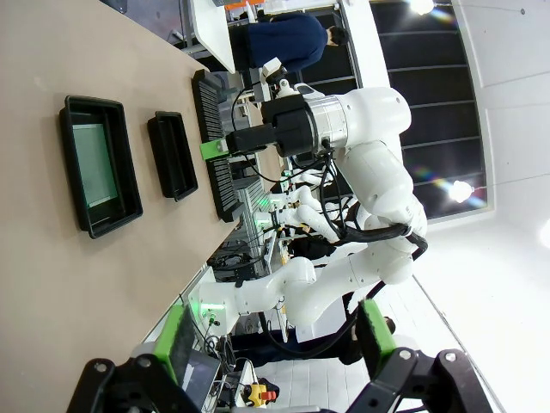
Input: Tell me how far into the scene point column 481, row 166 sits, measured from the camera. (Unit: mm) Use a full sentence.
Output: Seen from the camera, point column 481, row 166 lies at a depth of 4583 millimetres.
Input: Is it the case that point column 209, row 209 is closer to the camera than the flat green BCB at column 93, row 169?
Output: no
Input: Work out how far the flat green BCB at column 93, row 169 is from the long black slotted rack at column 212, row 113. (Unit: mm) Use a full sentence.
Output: Between the flat green BCB at column 93, row 169 and the long black slotted rack at column 212, row 113, the distance is 650 millimetres.
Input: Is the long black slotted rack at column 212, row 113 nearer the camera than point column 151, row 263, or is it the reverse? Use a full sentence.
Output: In the depth comparison of the long black slotted rack at column 212, row 113 and point column 151, row 263, the closer one is point column 151, row 263.
